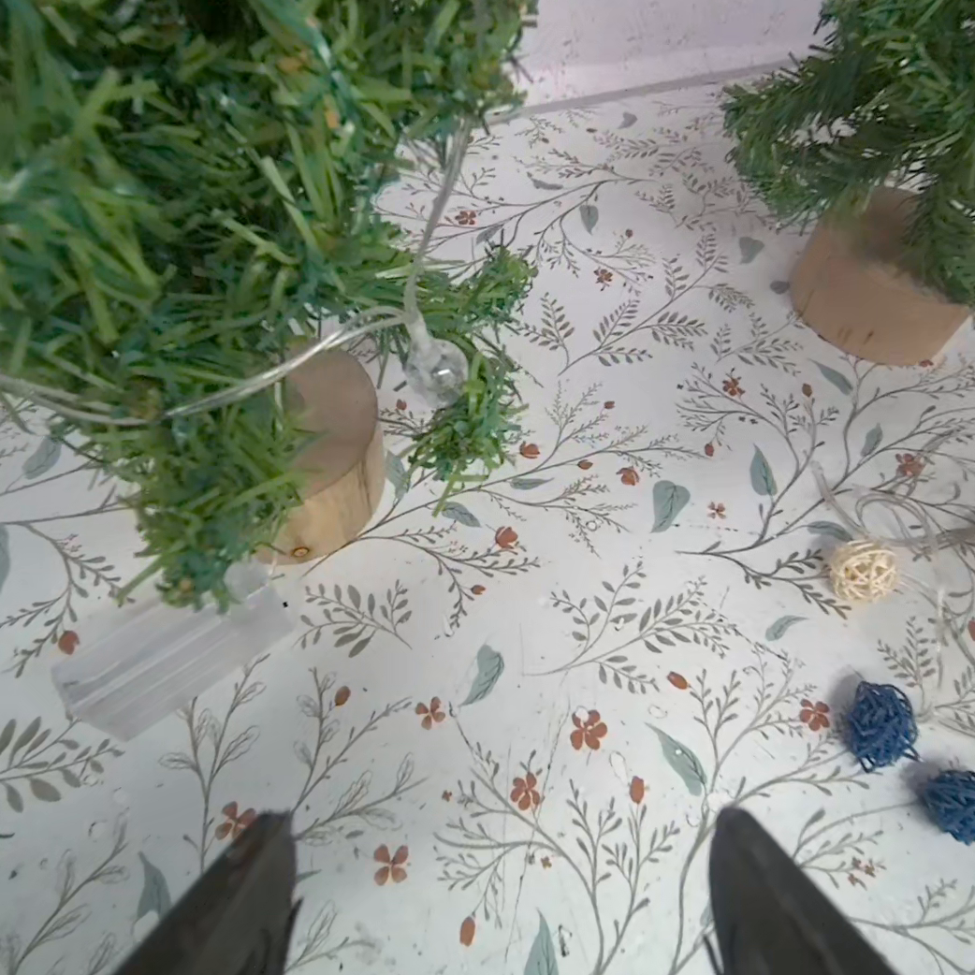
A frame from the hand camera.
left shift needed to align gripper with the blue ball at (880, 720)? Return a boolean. False
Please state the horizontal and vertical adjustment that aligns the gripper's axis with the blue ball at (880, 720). 6.2 in right; 4.7 in down.
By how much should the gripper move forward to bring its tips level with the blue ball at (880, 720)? Roughly 5.4 in.
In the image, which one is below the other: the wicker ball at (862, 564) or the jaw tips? The jaw tips.
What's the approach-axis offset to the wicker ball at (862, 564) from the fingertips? Roughly 7.8 in.
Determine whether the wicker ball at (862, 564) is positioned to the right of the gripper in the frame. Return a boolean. True
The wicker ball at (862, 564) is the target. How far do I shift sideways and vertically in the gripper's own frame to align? 6.7 in right; 3.3 in down.
